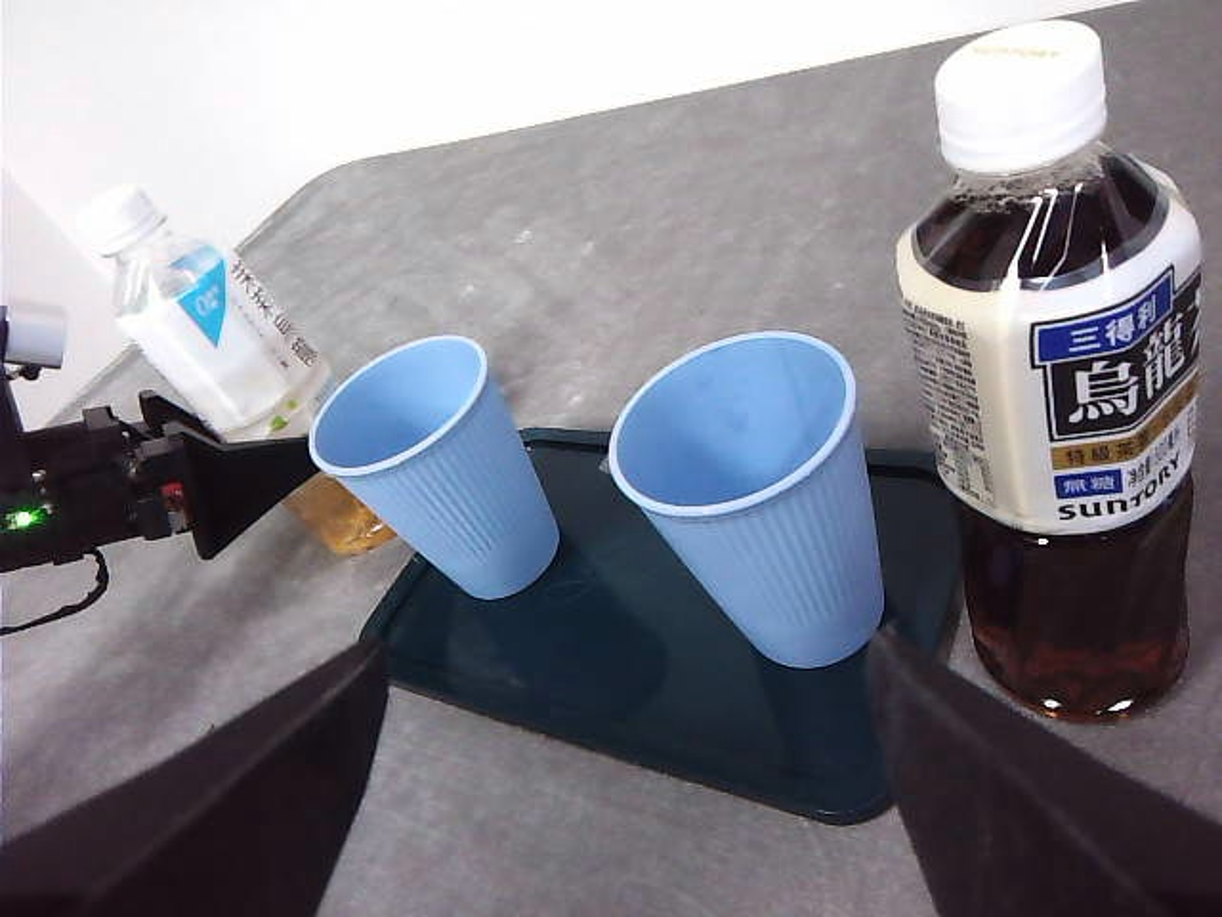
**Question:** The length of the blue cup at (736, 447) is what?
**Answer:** close to 11.6 centimetres

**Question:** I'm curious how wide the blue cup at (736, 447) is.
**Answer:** About 7.2 centimetres.

